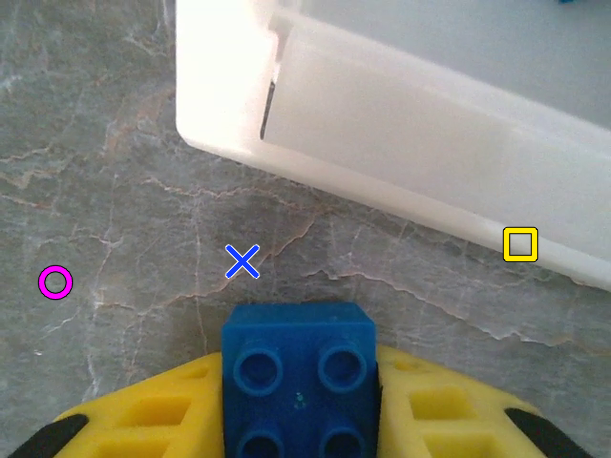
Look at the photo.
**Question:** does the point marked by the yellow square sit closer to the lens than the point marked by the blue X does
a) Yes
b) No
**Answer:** a)

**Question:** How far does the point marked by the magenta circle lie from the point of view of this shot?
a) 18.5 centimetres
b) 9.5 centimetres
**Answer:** b)

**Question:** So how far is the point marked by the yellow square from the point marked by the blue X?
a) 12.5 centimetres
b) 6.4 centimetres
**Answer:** b)

